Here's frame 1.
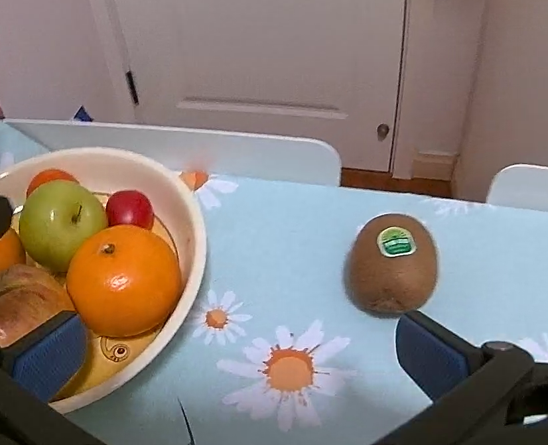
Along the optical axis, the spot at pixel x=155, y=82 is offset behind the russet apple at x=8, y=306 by 1187 mm.
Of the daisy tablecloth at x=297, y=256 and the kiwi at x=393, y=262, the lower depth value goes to the kiwi.
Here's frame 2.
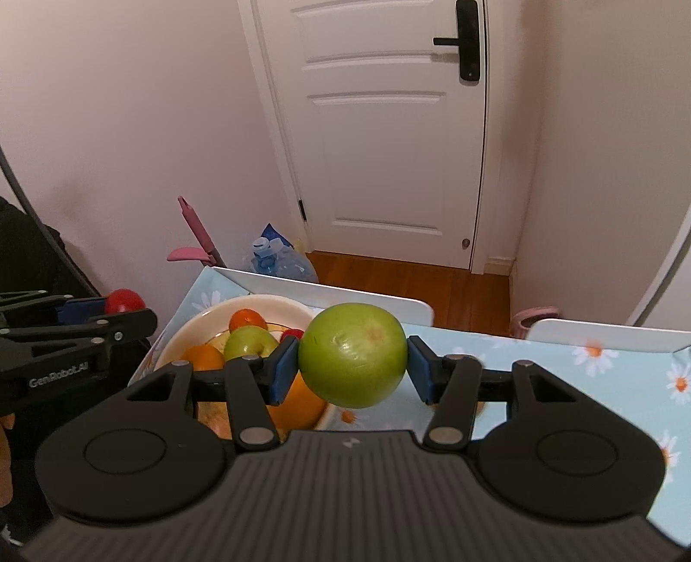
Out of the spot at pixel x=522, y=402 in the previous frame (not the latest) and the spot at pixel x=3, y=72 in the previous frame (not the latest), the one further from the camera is the spot at pixel x=3, y=72 in the previous frame (not the latest).
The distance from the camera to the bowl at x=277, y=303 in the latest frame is 341 mm.
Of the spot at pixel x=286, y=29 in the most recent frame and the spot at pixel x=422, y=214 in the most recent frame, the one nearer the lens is the spot at pixel x=286, y=29 in the most recent frame.
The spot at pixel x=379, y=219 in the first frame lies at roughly 281 mm from the camera.
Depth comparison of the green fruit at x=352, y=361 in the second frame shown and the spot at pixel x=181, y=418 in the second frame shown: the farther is the green fruit at x=352, y=361 in the second frame shown.
